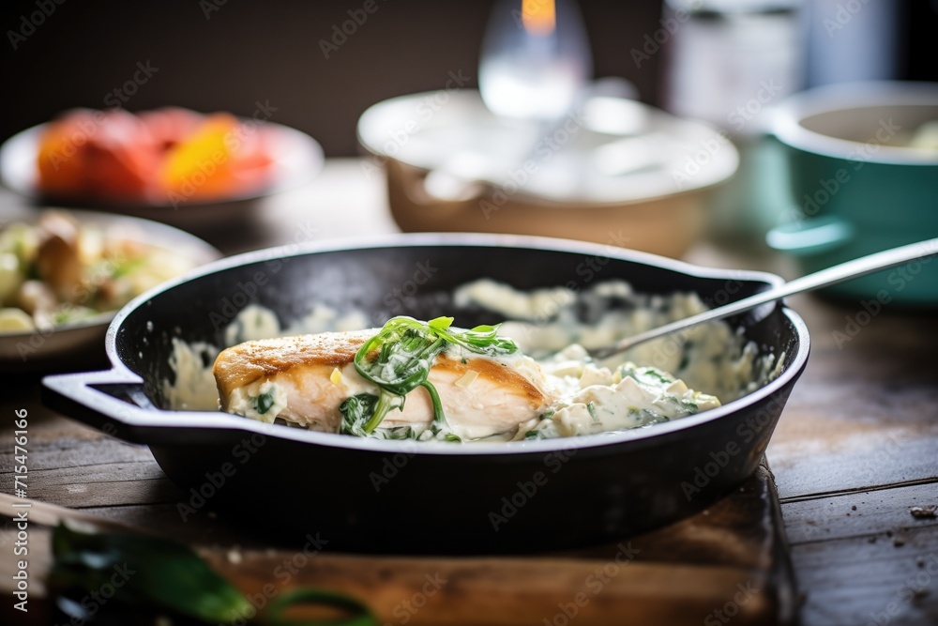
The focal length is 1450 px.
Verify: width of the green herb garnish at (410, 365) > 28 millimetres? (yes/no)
yes
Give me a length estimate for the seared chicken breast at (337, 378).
around 135 millimetres
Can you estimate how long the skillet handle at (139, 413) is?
around 81 millimetres
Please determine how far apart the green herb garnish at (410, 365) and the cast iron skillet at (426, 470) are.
around 85 millimetres
